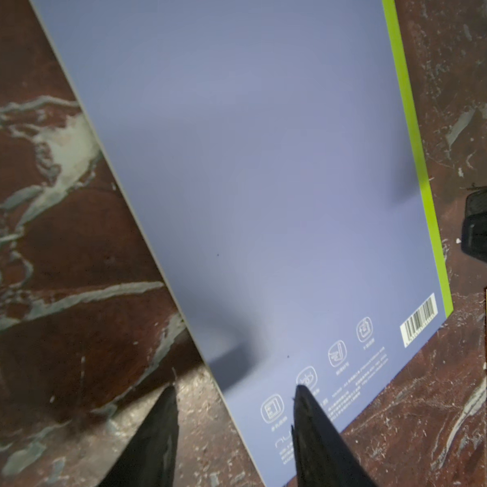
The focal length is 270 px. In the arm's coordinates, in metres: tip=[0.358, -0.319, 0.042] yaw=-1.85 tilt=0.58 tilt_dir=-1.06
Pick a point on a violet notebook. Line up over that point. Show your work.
Violet notebook: pixel (247, 104)
Going straight down, the gripper lands at: (214, 369)
Error right in the image: about 0.013 m
Error up in the image: about 0.100 m
Image right, in the arm's axes = (cos(yaw), sin(yaw)) = (cos(-1.85), sin(-1.85)) = (-0.276, -0.961)
Image up, in the arm's axes = (-sin(yaw), cos(yaw)) = (0.961, -0.276)
Move = error right * image right + error up * image up = 0.013 * (-0.276, -0.961) + 0.100 * (0.961, -0.276) = (0.093, -0.040) m
New position = tip + move = (0.358, -0.319) + (0.093, -0.040) = (0.451, -0.359) m
Length of the move = sqrt(0.093^2 + (-0.040)^2) = 0.101 m
Lined up already (within 0.02 m)? 0.101 >= 0.02, so no
